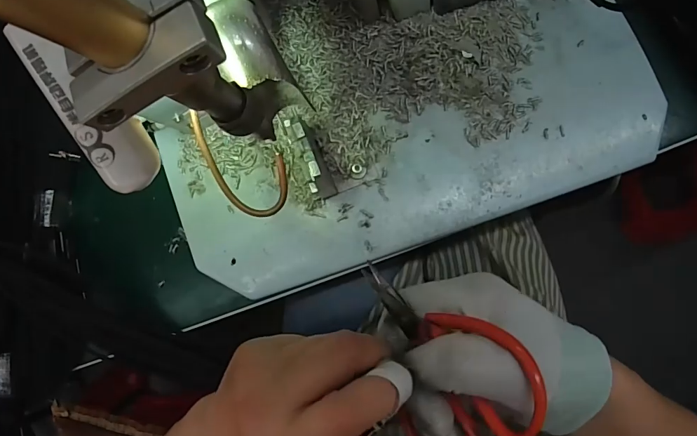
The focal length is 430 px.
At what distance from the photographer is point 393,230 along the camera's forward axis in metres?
0.289

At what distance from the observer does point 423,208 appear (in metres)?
0.285

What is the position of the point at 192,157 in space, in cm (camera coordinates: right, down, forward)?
(-11.7, -4.9, 31.3)

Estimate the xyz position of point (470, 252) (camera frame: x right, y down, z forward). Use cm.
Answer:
(13.7, 3.4, 46.6)

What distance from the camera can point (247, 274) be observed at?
0.305 metres

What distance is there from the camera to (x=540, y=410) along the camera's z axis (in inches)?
6.09

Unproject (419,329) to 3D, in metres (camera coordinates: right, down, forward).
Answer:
(0.034, 0.050, 0.195)

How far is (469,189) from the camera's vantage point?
0.924 feet

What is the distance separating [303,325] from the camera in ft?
1.546

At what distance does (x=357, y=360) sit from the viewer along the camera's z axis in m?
0.166

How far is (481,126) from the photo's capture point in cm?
28.1

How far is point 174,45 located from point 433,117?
223 mm

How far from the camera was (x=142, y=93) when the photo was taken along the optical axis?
94 mm
